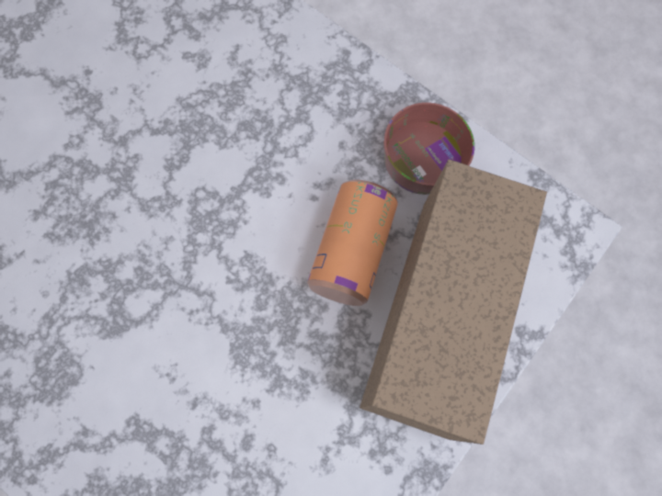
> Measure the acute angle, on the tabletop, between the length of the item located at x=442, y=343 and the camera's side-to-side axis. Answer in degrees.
71
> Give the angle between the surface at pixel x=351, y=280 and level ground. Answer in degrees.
19
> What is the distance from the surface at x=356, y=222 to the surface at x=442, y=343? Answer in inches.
6.2
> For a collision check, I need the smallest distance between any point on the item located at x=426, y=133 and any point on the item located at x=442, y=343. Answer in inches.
0.3
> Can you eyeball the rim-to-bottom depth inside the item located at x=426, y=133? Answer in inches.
1.3
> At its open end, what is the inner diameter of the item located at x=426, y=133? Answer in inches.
3.8
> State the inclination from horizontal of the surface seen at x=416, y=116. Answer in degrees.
82
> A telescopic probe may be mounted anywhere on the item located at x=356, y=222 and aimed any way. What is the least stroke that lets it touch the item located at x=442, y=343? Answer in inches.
1.1
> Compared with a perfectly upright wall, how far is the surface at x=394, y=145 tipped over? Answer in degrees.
90
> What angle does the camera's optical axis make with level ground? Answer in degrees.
74
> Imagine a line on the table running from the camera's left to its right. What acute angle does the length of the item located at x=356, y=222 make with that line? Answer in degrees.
72
